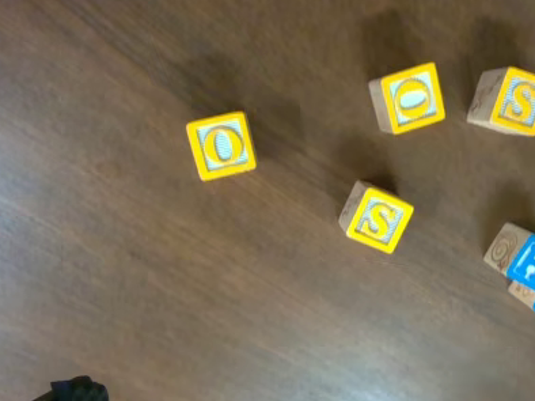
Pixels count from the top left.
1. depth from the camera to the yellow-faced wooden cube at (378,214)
251 mm
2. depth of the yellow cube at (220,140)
229 mm
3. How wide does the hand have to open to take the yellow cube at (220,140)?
30 mm
